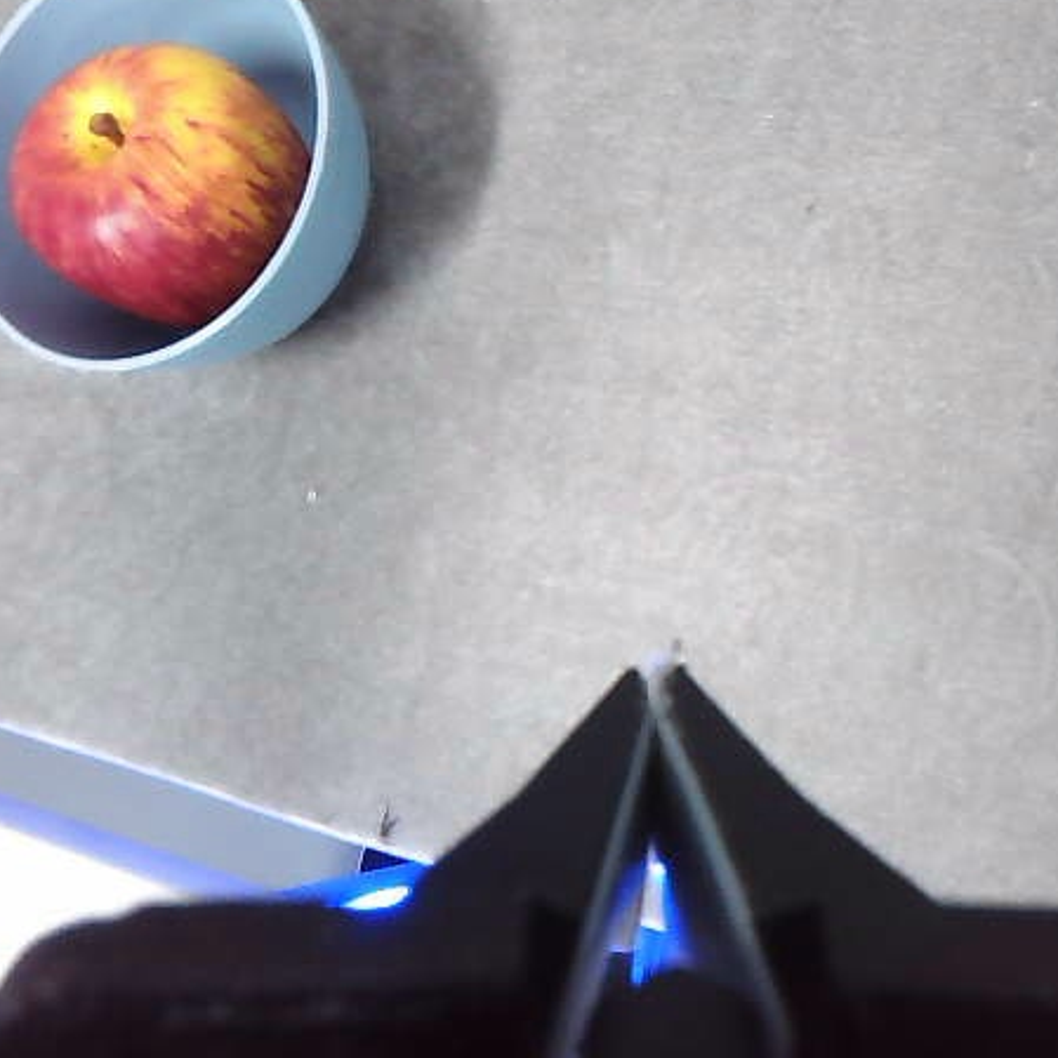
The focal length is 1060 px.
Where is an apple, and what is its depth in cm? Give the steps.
Pixel: (159, 184)
Opposite edges: (94, 296), (214, 58)
Size in pixels = √((214 - 94)² + (296 - 58)²) = 267 px
Real size ≈ 7.1 cm
Depth = focal length · real size / size in pixels = 1060 · 7.1 / 267 = 28.2 cm
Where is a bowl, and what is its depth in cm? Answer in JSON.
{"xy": [331, 189], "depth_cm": 27.5}
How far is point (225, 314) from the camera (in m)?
0.27
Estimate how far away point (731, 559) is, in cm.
28.4
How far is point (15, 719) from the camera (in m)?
0.34
